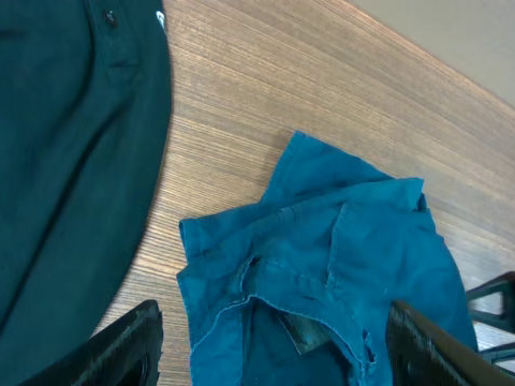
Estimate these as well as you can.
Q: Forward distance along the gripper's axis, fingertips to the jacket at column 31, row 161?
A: about 13.6 cm
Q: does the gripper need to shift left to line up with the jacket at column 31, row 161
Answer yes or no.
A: yes
